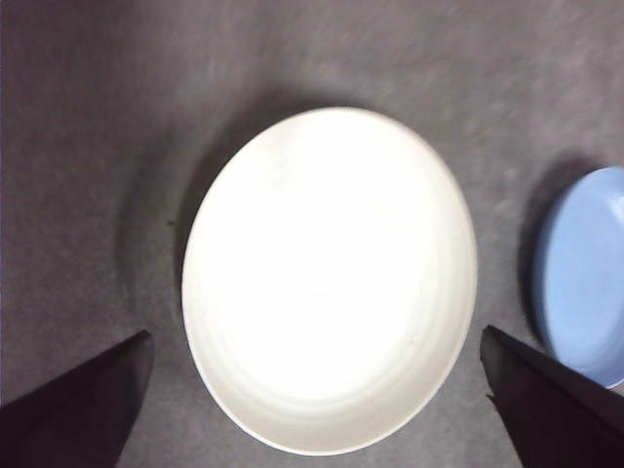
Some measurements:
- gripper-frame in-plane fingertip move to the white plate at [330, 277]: right 0.01 m and down 0.06 m
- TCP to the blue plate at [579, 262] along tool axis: 0.26 m
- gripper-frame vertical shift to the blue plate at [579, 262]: down 0.09 m
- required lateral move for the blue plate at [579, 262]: right
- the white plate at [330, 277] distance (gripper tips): 0.16 m
